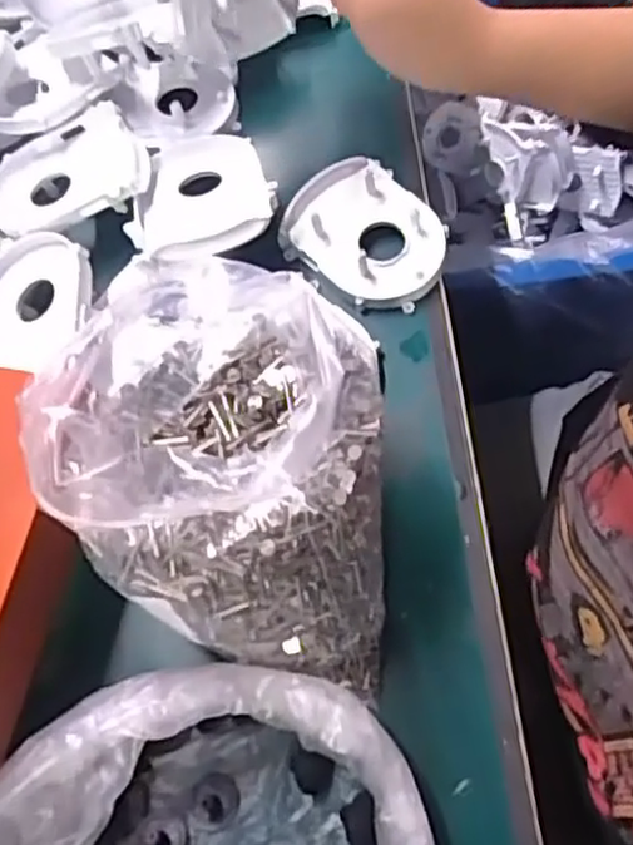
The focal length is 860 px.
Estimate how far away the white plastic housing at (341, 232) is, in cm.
44.4
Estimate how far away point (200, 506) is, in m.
0.277
